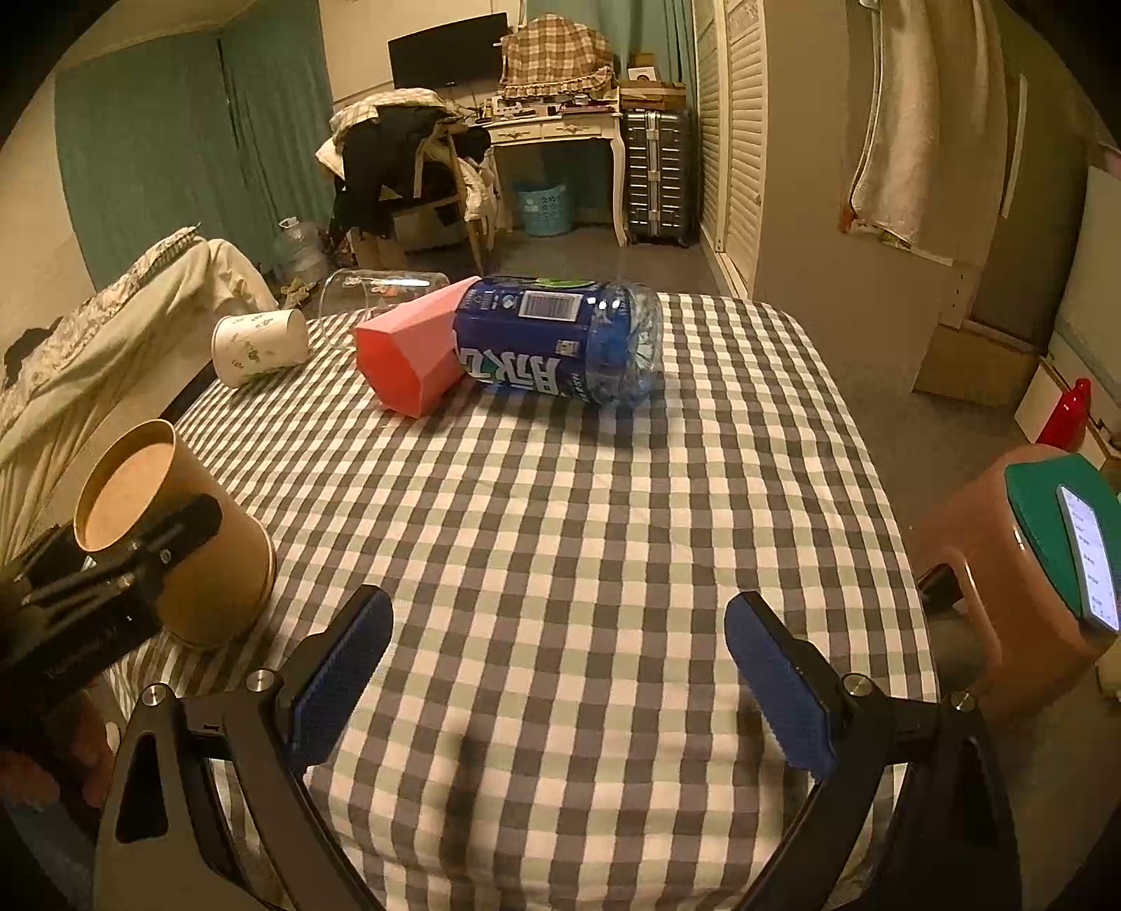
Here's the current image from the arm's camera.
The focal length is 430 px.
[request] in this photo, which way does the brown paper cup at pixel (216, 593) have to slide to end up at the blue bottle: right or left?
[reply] right
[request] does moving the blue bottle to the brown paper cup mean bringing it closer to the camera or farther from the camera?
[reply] closer
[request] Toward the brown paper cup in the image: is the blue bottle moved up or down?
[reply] down
